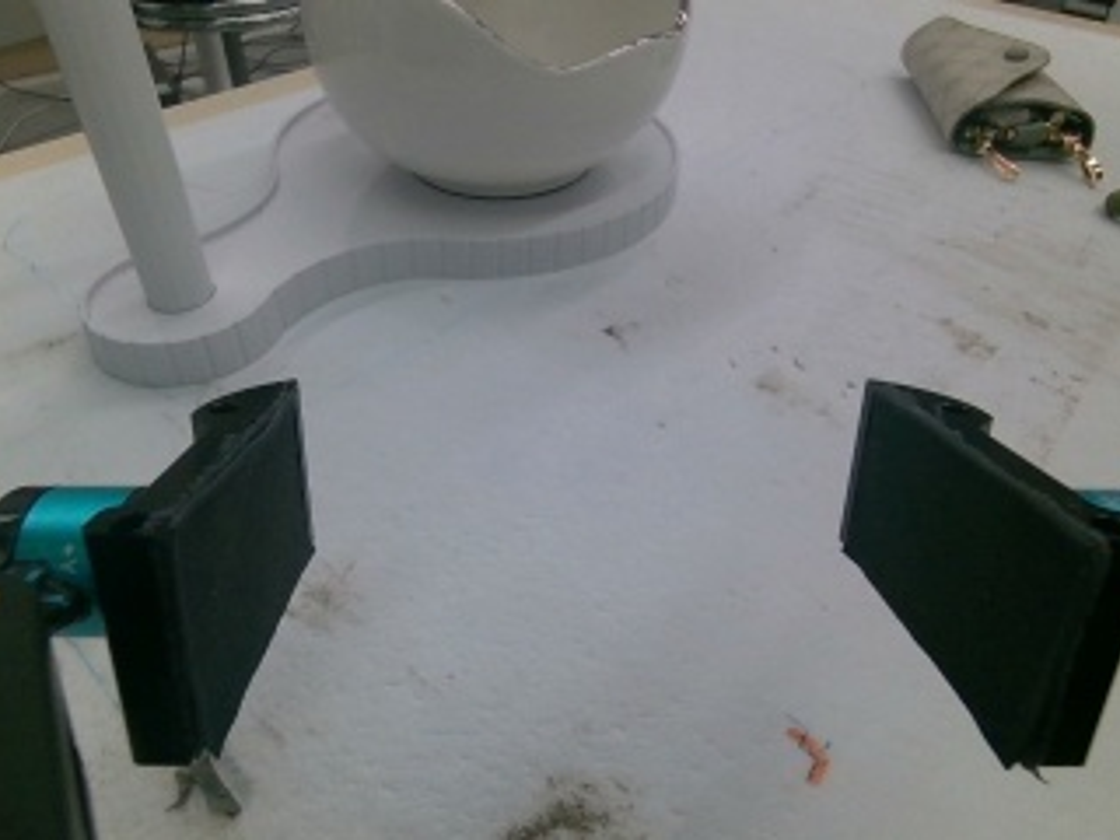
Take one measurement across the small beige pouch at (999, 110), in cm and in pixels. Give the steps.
Physical size ≈ 5.0 cm
Endpoints: (953, 141), (1049, 77)
Apparent size = √((1049 − 953)² + (141 − 77)²) = 115 px
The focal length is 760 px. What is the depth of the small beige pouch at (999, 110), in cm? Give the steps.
Depth = focal length × physical size ÷ apparent size = 760 × 5.0 ÷ 115 = 33.0 cm
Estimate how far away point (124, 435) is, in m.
0.207
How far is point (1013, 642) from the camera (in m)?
0.074
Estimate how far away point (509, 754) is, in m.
0.146
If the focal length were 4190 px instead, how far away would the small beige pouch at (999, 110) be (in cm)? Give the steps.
Depth = focal length × physical size ÷ apparent size = 4190 × 5.0 ÷ 115 = 182.2 cm
